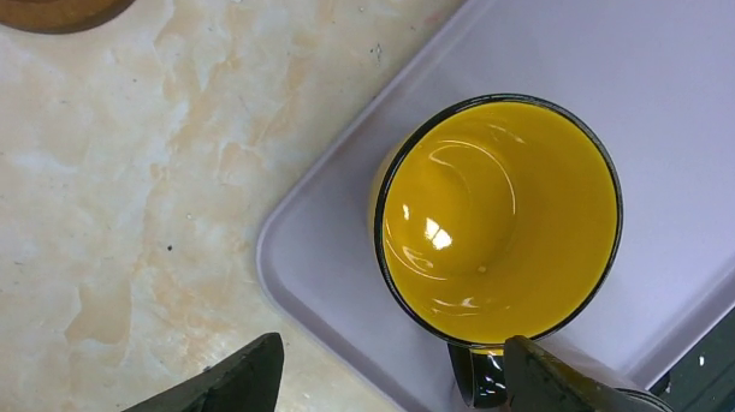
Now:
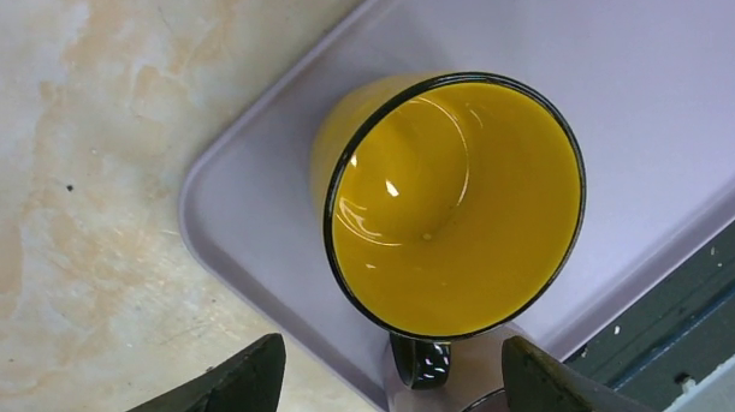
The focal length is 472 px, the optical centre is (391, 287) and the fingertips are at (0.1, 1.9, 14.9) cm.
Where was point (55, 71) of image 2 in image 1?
[162, 155]
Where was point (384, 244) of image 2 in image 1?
[443, 279]
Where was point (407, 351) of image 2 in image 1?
[466, 367]
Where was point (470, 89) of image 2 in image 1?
[496, 113]
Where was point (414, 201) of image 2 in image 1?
[468, 238]
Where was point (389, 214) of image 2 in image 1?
[446, 252]
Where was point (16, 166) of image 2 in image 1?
[130, 232]
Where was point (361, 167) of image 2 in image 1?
[414, 210]
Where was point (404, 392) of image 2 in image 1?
out of view
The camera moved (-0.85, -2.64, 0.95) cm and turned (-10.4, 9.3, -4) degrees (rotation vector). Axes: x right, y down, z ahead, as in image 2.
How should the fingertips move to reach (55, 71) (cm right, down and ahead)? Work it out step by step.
Match in image 1: (162, 155)
Lens distortion: small
Corrected for the turn = (162, 155) rotated by (10.4, -9.3, 4) degrees = (49, 14)
Shift in y = 14 - 71 = -57 px
Pixels from centre = 14 - 287 = -273 px
Depth = (focal length * move down - pixels from centre * move ahead) / shift = (472 * (-2.64) - (-273) * 0.95) / (-57) = (-1246.08 - (-259.35)) / (-57) = -986.73 / (-57) = 17.3 cm
Right of the camera: about -12.5 cm
Down from the camera: about -8.1 cm
From the fingertips = (right, down, depth) - fingertips = (-12.5, -8.1, 17.3) - (0.1, 1.9, 14.9) = (-12.6, -10.0, 2.4) cm
Between the fingers? no
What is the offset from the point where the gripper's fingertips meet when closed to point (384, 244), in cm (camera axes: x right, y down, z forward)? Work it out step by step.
Match in image 1: (443, 279)
Lens distortion: small
Corrected for the turn = (443, 279) rotated by (10.4, -9.3, 4) degrees = (370, 193)
Shift in y = 193 - 244 = -51 px
Pixels from centre = 193 - 287 = -94 px
Depth = (focal length * move down - pixels from centre * move ahead) / shift = (472 * (-2.64) - (-94) * 0.95) / (-51) = (-1246.08 - (-89.3)) / (-51) = -1156.78 / (-51) = 22.7 cm
Right of the camera = (x - centre x) * depth / focal length = (384 - 391) * 22.7 / 472 = -0.3 cm
Down from the camera = (y - centre y) * depth / focal length = (244 - 287) * 22.7 / 472 = -2.1 cm
From the fingertips = (right, down, depth) - fingertips = (-0.3, -2.1, 22.7) - (0.1, 1.9, 14.9) = (-0.4, -4.0, 7.8) cm
Between the fingers? no
